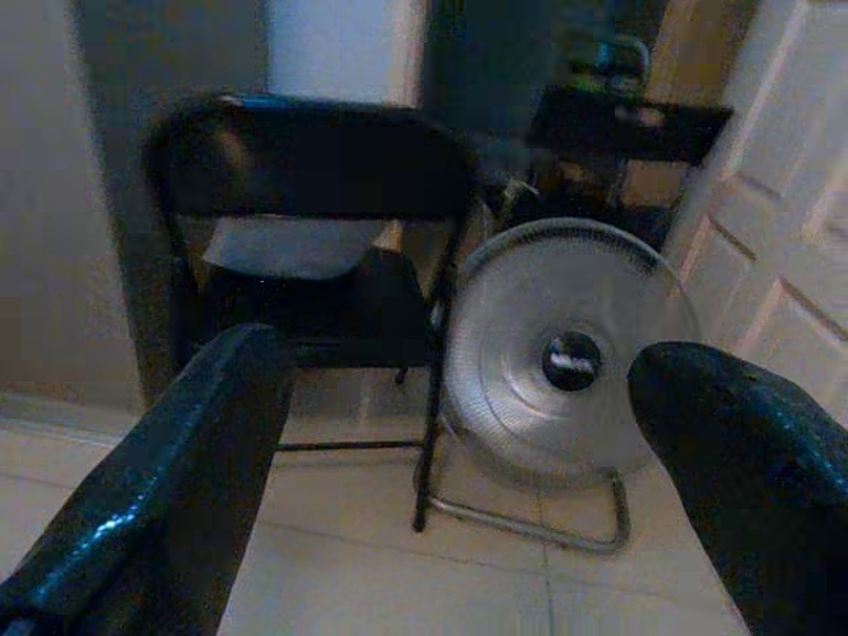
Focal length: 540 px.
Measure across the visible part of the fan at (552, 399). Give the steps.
Real size: about 54.3 cm
Opposite edges: (517, 530), (601, 224)
Size in pixels = sqrt((601 - 517)^2 + (530 - 224)^2) = 317 px
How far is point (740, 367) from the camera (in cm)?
8.0
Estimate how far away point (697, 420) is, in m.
0.082
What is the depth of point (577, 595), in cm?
86.1
